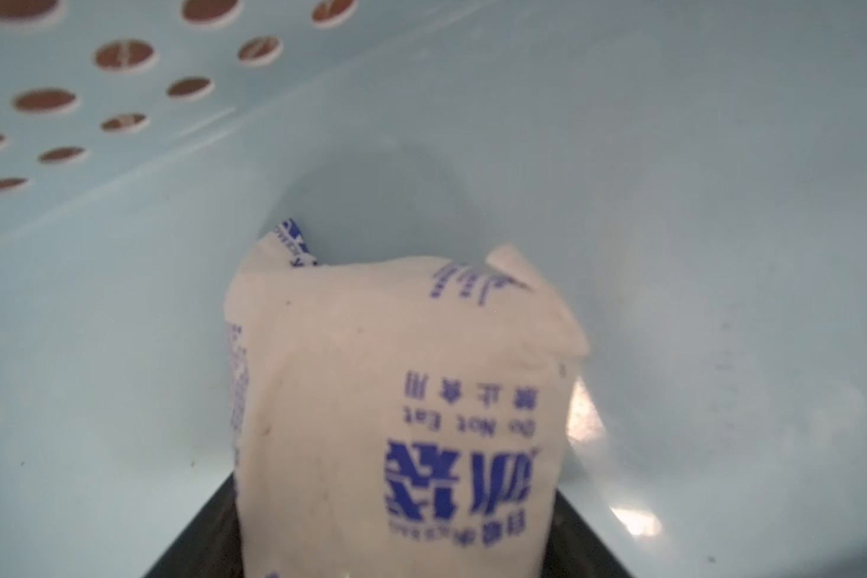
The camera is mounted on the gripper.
Looking at the wrist camera feed, what's the up/down separation between the white ice pack at (400, 425) and the gripper's pointing line? Roughly is fine. Answer: 4 cm up.
